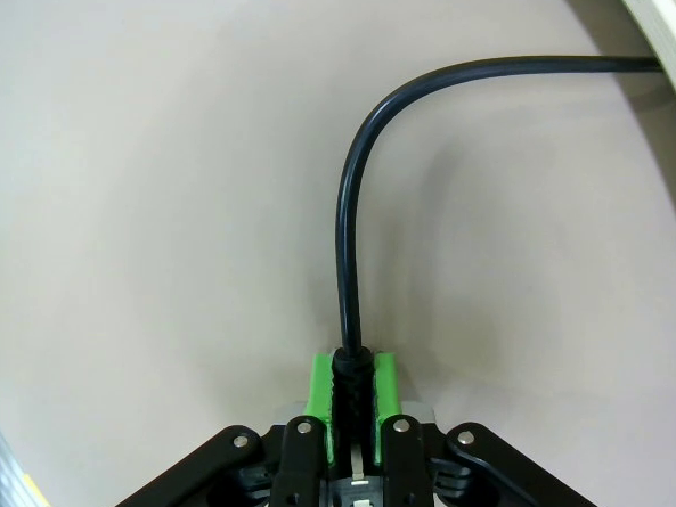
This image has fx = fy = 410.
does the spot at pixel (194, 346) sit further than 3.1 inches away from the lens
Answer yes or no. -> yes
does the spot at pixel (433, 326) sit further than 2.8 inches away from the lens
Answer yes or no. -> yes
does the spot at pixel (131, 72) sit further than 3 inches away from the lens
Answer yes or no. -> yes
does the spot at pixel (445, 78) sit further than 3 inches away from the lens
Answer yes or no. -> yes
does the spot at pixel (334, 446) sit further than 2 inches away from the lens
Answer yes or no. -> yes
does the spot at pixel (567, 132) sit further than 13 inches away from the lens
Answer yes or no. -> no
